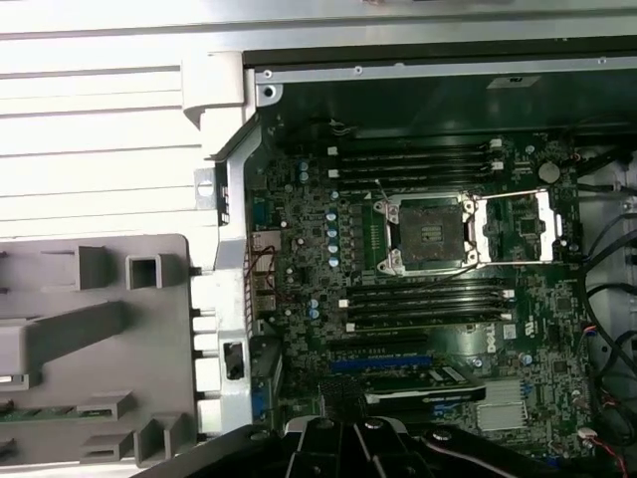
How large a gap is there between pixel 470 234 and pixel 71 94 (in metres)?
0.406

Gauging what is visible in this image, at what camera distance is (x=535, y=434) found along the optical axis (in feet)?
1.188

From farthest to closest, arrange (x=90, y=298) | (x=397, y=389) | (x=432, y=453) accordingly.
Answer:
1. (x=90, y=298)
2. (x=397, y=389)
3. (x=432, y=453)

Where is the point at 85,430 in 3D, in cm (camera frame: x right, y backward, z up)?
(-21.7, -36.6, -17.6)

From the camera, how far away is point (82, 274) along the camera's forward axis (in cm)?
33.7

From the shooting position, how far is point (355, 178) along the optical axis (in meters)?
0.363

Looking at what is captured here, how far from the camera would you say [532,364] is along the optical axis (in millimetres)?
364

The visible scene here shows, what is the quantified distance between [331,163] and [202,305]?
181mm

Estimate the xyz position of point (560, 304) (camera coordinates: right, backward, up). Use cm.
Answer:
(22.8, -36.5, -5.7)

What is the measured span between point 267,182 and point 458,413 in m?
0.275

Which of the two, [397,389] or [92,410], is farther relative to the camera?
[92,410]

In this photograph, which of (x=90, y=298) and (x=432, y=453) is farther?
(x=90, y=298)

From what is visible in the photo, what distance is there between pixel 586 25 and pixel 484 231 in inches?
9.44

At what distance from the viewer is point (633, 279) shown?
1.248 ft

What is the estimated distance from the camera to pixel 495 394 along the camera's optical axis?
0.355 meters

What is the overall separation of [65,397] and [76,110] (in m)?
0.276

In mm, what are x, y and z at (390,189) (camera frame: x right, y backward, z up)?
(68, -364, 49)

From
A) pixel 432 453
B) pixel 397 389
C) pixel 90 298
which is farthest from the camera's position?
pixel 90 298

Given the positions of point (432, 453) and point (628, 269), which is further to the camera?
point (628, 269)

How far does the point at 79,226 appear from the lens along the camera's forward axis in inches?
14.98

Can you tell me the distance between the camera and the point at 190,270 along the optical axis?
381 mm

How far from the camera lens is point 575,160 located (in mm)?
363

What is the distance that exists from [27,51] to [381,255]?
39.8 centimetres
